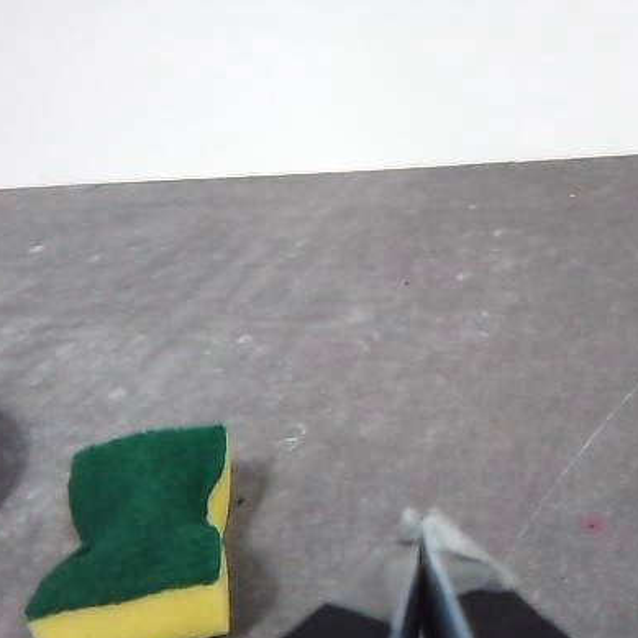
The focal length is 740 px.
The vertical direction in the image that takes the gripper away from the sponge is up.
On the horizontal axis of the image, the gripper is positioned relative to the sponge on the right.
